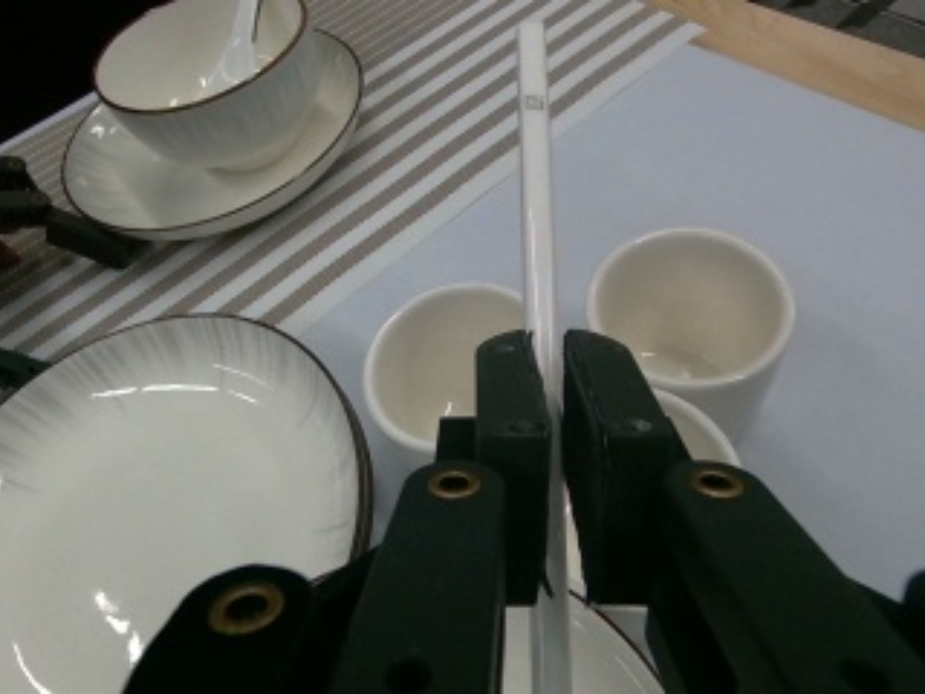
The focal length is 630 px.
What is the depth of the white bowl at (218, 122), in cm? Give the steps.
Actual size ≈ 11.3 cm
Opposite edges: (96, 85), (316, 85)
Apparent size = 316 - 96 = 220 px
Distance from the camera = focal length × actual size / apparent size = 630 × 11.3 / 220 = 32.4 cm
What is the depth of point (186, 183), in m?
0.37
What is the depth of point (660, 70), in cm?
37.0
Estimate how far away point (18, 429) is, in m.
0.26
